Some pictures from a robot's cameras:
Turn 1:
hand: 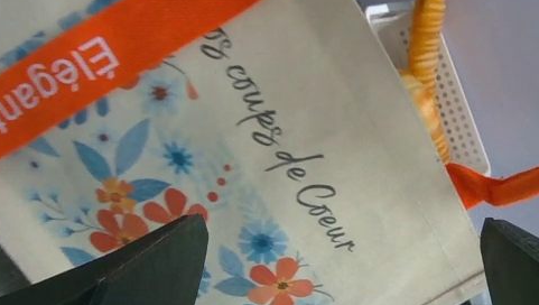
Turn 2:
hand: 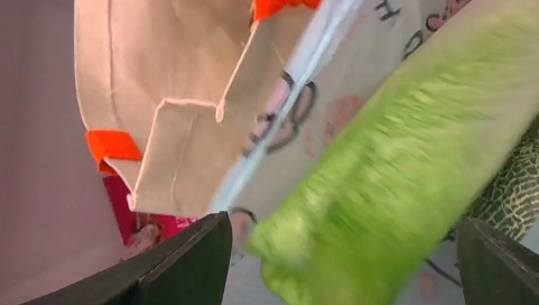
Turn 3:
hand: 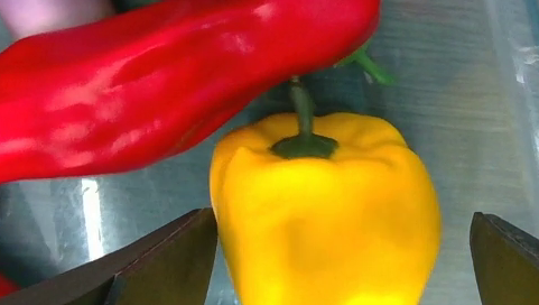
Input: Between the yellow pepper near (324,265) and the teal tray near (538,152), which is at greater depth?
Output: The teal tray sits farther back.
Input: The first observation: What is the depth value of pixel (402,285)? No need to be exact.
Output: Somewhere near 11 inches.
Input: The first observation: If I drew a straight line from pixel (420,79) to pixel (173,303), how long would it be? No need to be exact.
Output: Close to 26 inches.
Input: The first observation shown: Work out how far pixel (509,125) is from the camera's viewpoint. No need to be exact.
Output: Around 28 inches.
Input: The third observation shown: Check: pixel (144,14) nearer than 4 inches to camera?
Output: No.
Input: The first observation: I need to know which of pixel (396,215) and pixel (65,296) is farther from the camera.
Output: Pixel (396,215) lies farther out.
